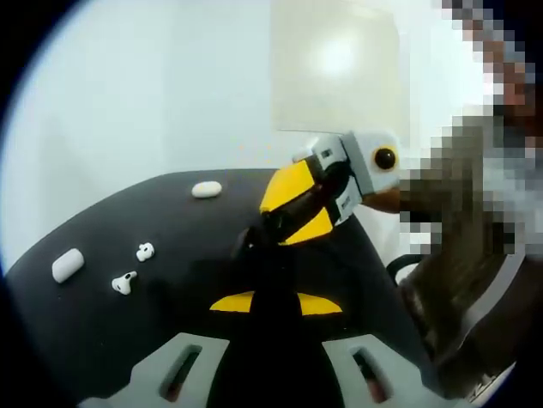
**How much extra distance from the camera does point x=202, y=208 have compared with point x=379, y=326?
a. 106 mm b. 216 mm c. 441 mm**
b

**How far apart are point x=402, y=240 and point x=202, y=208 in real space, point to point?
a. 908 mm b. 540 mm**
a

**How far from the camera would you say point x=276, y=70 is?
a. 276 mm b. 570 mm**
b

